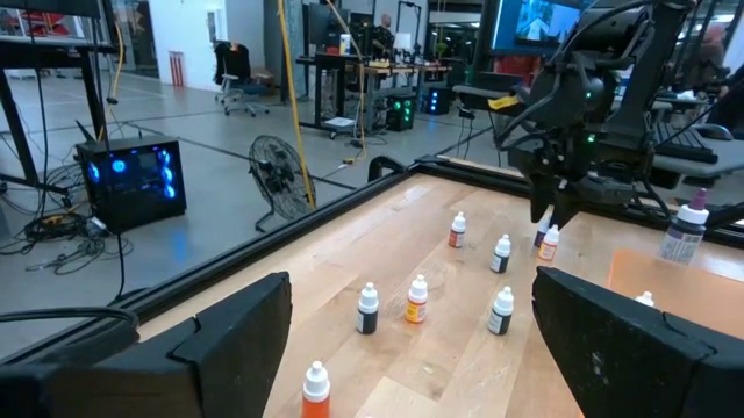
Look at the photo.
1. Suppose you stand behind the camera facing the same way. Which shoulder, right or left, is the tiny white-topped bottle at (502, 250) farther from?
left
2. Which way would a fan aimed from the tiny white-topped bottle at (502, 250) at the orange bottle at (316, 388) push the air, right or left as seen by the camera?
left
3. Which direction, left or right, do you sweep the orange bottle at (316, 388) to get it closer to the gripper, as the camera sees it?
right
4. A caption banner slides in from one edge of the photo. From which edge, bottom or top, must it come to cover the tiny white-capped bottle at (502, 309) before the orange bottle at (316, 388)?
top
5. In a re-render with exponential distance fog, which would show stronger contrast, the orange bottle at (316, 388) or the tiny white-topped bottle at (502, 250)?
the orange bottle
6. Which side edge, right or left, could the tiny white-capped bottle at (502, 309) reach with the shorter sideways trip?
right
